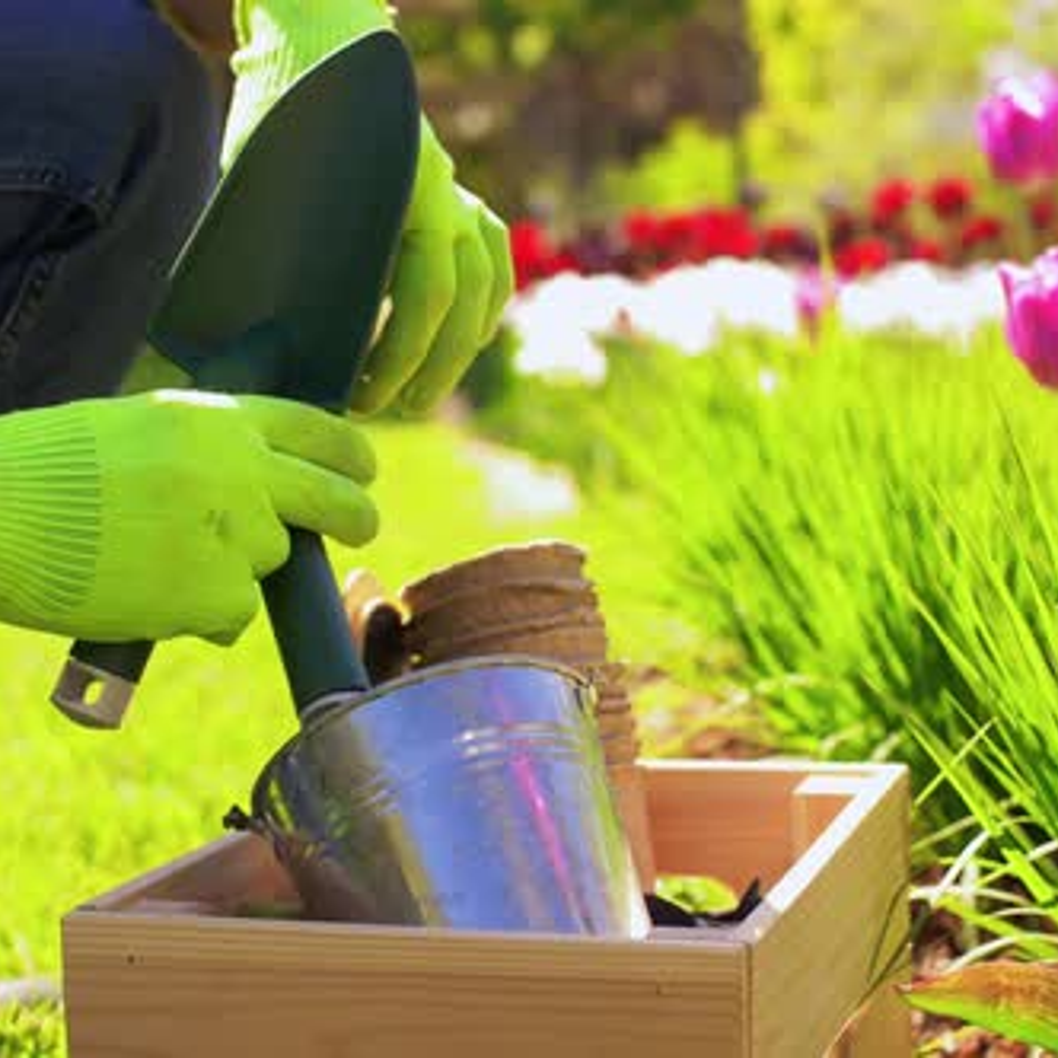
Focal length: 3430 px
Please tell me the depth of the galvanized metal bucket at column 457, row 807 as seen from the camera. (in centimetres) The galvanized metal bucket at column 457, row 807 sits about 120.0 centimetres away.
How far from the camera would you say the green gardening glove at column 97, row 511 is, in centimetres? Somewhere near 127.4 centimetres.
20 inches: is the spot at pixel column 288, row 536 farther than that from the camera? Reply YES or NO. YES
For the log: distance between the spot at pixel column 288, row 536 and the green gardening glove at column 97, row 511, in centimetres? Approximately 7.7 centimetres.
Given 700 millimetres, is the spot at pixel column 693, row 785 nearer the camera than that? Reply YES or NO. NO
